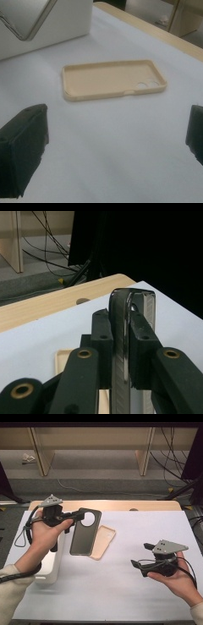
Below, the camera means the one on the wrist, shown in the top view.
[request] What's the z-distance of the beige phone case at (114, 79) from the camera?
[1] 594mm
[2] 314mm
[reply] 2
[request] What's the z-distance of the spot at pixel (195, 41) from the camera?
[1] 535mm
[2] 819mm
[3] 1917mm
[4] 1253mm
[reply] 3
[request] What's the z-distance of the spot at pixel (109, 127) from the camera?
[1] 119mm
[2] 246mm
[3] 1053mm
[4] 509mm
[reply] 2
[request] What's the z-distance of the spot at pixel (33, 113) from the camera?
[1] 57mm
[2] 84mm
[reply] 2
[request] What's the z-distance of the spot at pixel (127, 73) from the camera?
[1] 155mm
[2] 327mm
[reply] 2
